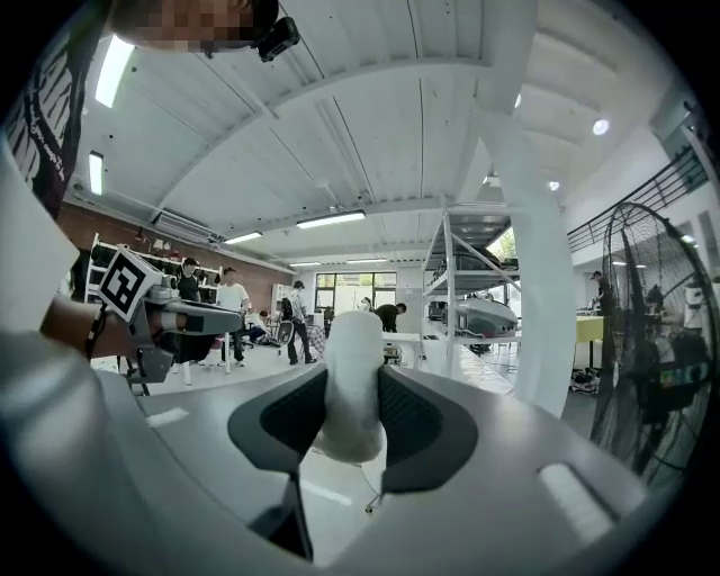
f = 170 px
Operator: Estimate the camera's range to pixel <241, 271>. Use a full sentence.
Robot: The camera sees pixel <241, 271> at a depth of 4.67 m.
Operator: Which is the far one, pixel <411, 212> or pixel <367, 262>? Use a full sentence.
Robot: Comparing pixel <367, 262> and pixel <411, 212>, the more distant object is pixel <367, 262>.
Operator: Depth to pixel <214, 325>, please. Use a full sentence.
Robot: The distance between the lens and pixel <214, 325> is 0.17 m.
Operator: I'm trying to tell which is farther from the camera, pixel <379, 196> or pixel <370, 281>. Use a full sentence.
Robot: Between pixel <379, 196> and pixel <370, 281>, the greater distance from the camera belongs to pixel <370, 281>.
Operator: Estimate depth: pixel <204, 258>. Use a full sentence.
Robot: Pixel <204, 258> lies at roughly 3.66 m from the camera.
